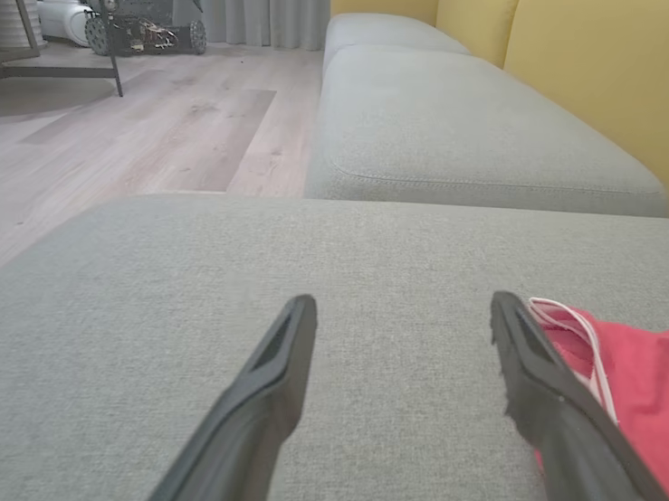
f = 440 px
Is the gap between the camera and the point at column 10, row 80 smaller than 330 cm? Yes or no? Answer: yes
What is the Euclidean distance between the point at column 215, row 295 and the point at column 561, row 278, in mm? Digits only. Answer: 251
